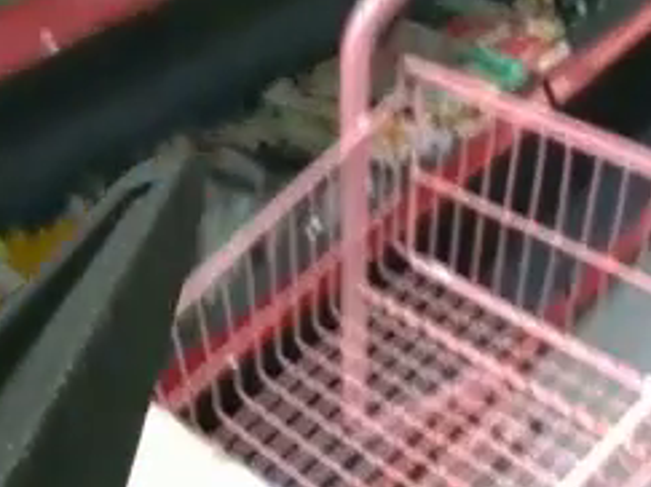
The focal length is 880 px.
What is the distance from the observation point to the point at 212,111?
1.078m

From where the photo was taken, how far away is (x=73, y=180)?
0.995m

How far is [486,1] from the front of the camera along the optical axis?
4.139 ft

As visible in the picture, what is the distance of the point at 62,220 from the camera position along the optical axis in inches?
38.18

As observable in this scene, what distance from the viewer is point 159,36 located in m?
0.983

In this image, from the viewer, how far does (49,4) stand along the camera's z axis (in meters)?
0.627
